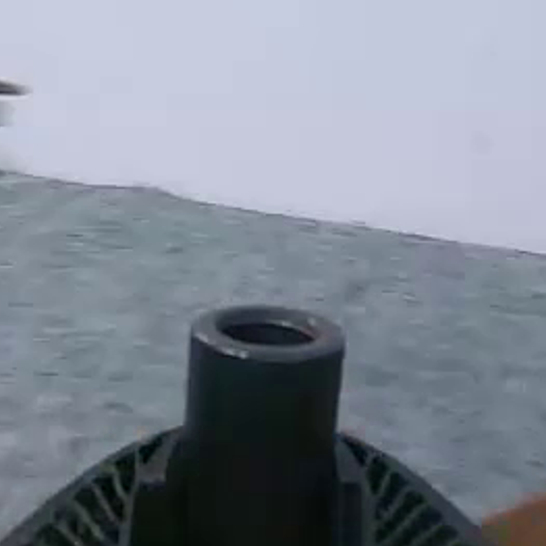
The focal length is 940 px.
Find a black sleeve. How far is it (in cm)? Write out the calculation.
Position in the image: (258, 457)
Edge pixels: (174, 451), (337, 481)
Size in pixels = √((337 − 174)² + (481 − 451)²) = 166 px
Physical size ≈ 2.2 cm
Depth = focal length × physical size ÷ size in pixels = 940 × 2.2 ÷ 166 = 12.5 cm
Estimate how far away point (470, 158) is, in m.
0.515
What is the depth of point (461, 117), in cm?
50.6
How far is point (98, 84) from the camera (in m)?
0.588
